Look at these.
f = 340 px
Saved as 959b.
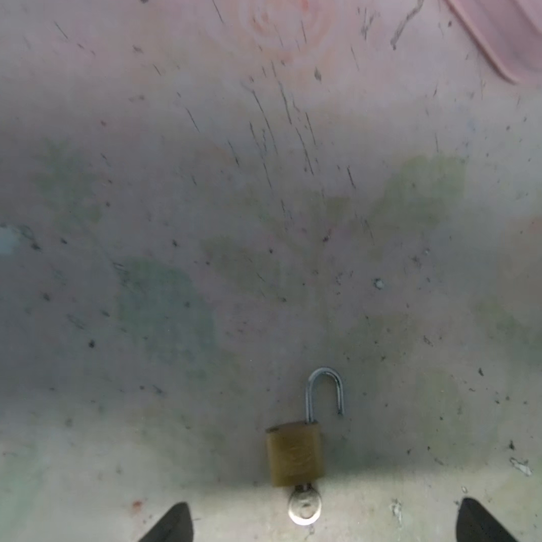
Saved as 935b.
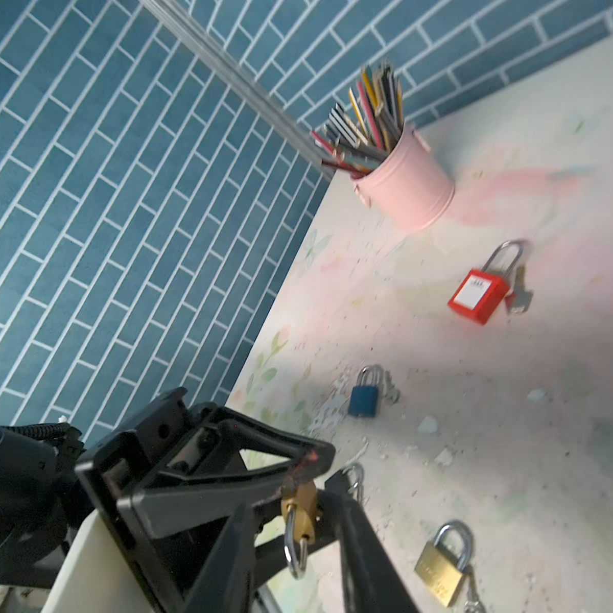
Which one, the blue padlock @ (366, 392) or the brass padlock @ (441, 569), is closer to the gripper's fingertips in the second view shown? the brass padlock
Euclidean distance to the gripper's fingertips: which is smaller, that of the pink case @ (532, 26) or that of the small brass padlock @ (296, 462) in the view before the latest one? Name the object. the small brass padlock
